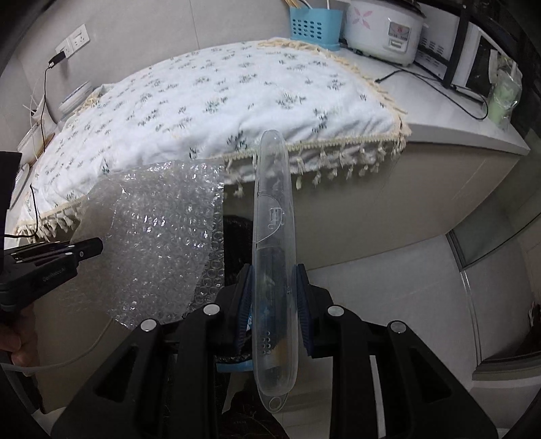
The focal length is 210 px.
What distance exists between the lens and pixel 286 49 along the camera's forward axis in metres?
0.412

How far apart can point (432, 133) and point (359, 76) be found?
0.568 feet

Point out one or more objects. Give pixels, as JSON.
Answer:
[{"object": "rice cooker", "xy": [385, 30]}, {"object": "dark mesh bin", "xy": [236, 243]}, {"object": "long clear plastic case", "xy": [272, 209]}, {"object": "blue basket", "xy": [314, 24]}, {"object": "microwave", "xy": [473, 57]}]

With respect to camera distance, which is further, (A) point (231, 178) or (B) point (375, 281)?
(B) point (375, 281)

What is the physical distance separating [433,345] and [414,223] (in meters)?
0.751

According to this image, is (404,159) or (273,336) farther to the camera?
(404,159)

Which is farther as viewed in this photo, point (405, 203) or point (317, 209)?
point (405, 203)

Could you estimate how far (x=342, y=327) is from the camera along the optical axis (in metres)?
0.068

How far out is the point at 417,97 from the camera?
0.288 m

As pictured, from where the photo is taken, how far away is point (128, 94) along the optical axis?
0.353 metres

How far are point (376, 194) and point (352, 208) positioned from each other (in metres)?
0.070

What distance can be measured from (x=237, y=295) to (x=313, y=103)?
0.259m

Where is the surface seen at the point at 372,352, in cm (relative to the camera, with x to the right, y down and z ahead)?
(3.9, 5.3, 6.4)

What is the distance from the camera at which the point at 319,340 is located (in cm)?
6.7

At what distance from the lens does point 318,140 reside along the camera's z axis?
0.805 ft

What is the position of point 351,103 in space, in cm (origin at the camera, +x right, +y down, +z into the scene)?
(10.7, -16.4, 24.7)

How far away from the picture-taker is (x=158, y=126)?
0.809 ft

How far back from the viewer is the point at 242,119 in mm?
231
